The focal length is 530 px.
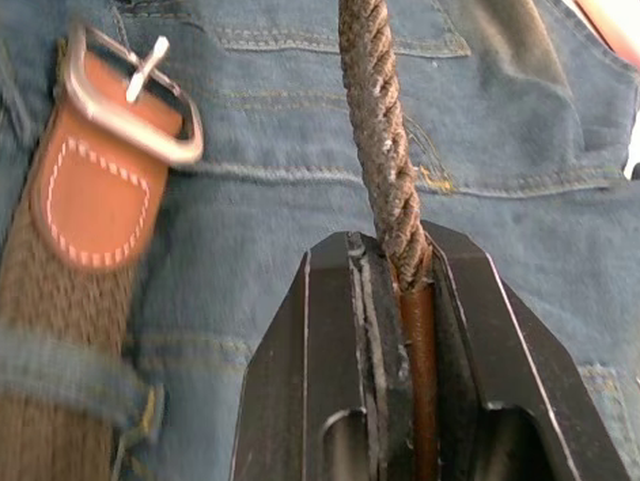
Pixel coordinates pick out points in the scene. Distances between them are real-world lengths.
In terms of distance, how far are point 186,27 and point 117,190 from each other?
8.9 cm

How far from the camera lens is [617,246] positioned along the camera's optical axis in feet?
0.845

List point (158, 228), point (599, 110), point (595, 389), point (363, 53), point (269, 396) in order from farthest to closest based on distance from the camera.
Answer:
1. point (599, 110)
2. point (595, 389)
3. point (158, 228)
4. point (363, 53)
5. point (269, 396)

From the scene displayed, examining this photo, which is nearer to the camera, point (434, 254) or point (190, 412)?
point (434, 254)

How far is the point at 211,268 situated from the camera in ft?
0.504

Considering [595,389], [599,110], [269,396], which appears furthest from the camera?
[599,110]

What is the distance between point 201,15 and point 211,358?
0.137 metres

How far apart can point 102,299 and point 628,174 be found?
0.331 meters

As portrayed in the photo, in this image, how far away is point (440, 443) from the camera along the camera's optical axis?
0.068 m

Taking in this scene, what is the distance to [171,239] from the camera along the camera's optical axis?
0.499ft

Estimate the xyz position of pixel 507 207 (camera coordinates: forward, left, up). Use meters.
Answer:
(0.236, -0.084, 0.015)

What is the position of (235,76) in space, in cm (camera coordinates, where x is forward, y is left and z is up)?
(19.8, 3.2, 6.1)

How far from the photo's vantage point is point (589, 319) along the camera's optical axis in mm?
218

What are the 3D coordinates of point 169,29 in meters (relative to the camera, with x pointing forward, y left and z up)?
(0.194, 0.055, 0.077)

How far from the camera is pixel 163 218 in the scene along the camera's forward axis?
15.3 centimetres

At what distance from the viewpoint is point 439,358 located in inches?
2.69

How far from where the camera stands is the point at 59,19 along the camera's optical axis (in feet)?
0.530

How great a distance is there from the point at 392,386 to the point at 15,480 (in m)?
0.084

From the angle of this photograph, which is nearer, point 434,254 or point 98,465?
point 434,254

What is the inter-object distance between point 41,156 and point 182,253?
4.3 centimetres

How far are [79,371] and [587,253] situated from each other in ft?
0.716

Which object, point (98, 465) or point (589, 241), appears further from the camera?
point (589, 241)

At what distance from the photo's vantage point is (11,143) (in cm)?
13.6
